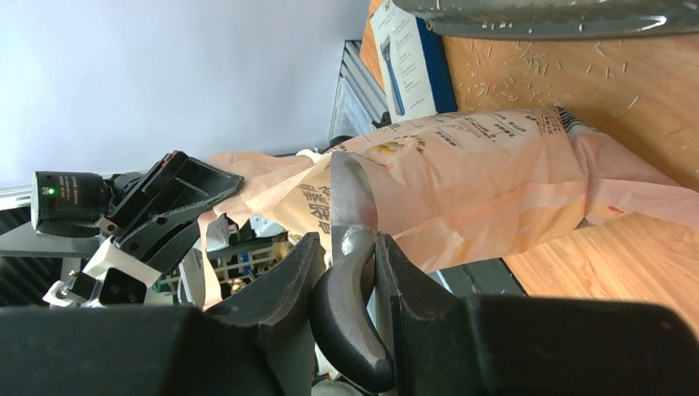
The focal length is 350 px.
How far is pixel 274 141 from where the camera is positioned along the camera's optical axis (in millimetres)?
851

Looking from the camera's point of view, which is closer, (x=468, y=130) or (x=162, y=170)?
(x=468, y=130)

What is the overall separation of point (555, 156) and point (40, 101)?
30.10 inches

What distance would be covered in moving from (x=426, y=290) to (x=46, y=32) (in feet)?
2.292

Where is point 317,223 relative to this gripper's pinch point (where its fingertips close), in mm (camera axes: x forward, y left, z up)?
(83, 12, 0)

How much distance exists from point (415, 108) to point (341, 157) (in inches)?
12.65

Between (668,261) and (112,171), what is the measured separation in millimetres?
890

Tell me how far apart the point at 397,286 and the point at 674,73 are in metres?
0.281

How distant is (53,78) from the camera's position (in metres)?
0.576

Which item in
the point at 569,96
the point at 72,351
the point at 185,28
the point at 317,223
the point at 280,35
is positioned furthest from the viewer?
the point at 280,35

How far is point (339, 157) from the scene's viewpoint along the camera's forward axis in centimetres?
17.9

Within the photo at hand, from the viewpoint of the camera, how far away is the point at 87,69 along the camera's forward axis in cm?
58.3

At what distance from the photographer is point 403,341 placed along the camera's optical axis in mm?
63

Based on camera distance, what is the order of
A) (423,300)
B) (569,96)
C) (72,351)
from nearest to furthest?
(72,351)
(423,300)
(569,96)

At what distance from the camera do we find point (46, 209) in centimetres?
33.8

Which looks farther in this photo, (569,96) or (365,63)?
(365,63)

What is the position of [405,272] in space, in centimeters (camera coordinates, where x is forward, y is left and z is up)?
(9.6, -1.6, -2.1)

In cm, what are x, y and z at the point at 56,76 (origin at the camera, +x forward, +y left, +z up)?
(57.4, 47.5, 19.6)

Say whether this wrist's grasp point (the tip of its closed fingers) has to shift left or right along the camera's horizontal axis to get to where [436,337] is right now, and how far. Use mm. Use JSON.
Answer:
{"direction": "right", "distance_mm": 17}

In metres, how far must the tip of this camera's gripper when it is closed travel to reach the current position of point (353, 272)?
0.041

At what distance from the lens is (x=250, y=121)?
2.562 ft

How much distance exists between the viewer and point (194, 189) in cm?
31.5

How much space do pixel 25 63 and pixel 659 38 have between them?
78.6 centimetres

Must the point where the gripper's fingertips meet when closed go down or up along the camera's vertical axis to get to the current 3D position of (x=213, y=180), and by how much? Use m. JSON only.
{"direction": "up", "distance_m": 0.032}

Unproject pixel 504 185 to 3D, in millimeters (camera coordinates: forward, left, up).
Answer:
(211, -95, 6)

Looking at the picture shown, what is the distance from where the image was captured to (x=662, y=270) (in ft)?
0.870

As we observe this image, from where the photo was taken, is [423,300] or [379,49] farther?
[379,49]
